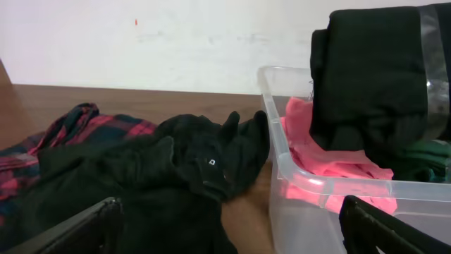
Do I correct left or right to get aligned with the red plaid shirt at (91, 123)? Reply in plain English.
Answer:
Left.
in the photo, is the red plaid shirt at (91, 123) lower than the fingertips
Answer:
No.
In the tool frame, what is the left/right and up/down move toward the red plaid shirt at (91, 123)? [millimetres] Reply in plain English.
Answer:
Move the gripper 214 millimetres to the left and 81 millimetres down.
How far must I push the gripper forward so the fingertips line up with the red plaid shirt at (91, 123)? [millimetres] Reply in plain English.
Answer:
Close to 254 millimetres.
